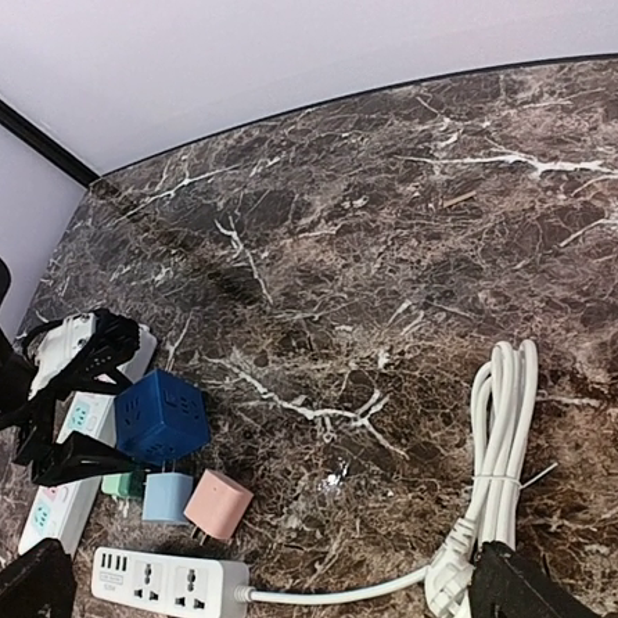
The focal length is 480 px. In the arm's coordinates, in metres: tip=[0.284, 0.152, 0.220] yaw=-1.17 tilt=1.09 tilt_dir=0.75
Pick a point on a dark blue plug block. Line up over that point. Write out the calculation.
Dark blue plug block: pixel (161, 412)
Going straight down, the gripper lands at: (456, 572)
Error right in the image: about -0.212 m
Error up in the image: about 0.135 m
Image right, in the arm's axes = (cos(yaw), sin(yaw)) = (cos(-1.17), sin(-1.17)) = (0.390, -0.921)
Image up, in the arm's axes = (-sin(yaw), cos(yaw)) = (0.921, 0.390)
Move = error right * image right + error up * image up = -0.212 * (0.390, -0.921) + 0.135 * (0.921, 0.390) = (0.042, 0.248) m
New position = tip + move = (0.284, 0.152) + (0.042, 0.248) = (0.326, 0.400) m
Distance to move = sqrt(0.042^2 + 0.248^2) = 0.252 m
Lined up before the move (within 0.02 m)? 0.252 >= 0.02, so no
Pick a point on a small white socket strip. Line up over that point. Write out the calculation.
Small white socket strip: pixel (194, 589)
Going straight down, the gripper lands at: (456, 572)
Error right in the image: about -0.193 m
Error up in the image: about -0.004 m
Image right, in the arm's axes = (cos(yaw), sin(yaw)) = (cos(-1.17), sin(-1.17)) = (0.390, -0.921)
Image up, in the arm's axes = (-sin(yaw), cos(yaw)) = (0.921, 0.390)
Move = error right * image right + error up * image up = -0.193 * (0.390, -0.921) + (-0.004) * (0.921, 0.390) = (-0.079, 0.176) m
New position = tip + move = (0.284, 0.152) + (-0.079, 0.176) = (0.205, 0.328) m
Distance to move = sqrt((-0.079)^2 + 0.176^2) = 0.193 m
Lined up before the move (within 0.02 m)? 0.193 >= 0.02, so no
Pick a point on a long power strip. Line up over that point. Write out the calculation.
Long power strip: pixel (58, 513)
Going straight down, the gripper lands at: (456, 572)
Error right in the image: about -0.397 m
Error up in the image: about 0.063 m
Image right, in the arm's axes = (cos(yaw), sin(yaw)) = (cos(-1.17), sin(-1.17)) = (0.390, -0.921)
Image up, in the arm's axes = (-sin(yaw), cos(yaw)) = (0.921, 0.390)
Move = error right * image right + error up * image up = -0.397 * (0.390, -0.921) + 0.063 * (0.921, 0.390) = (-0.097, 0.390) m
New position = tip + move = (0.284, 0.152) + (-0.097, 0.390) = (0.187, 0.542) m
Distance to move = sqrt((-0.097)^2 + 0.390^2) = 0.402 m
Lined up before the move (within 0.02 m)? 0.402 >= 0.02, so no
